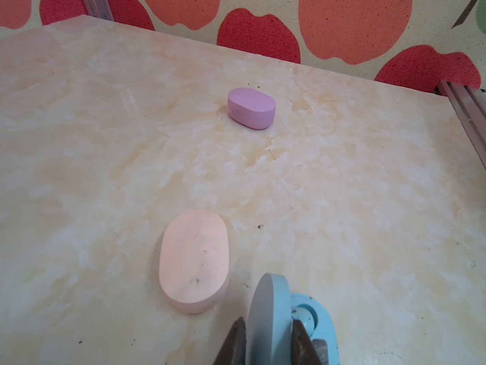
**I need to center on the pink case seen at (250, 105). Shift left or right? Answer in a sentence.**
The pink case seen at (250, 105) is positioned to the gripper's left.

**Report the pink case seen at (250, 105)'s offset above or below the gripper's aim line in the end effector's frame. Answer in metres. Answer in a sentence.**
The TCP, moving up or down in the tool frame to center on the pink case seen at (250, 105), needs to go 0.061 m up.

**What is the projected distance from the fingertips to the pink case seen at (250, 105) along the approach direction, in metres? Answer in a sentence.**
Only counting the approach direction, the pink case seen at (250, 105) is forward of the fingertip plane by 0.210 m.

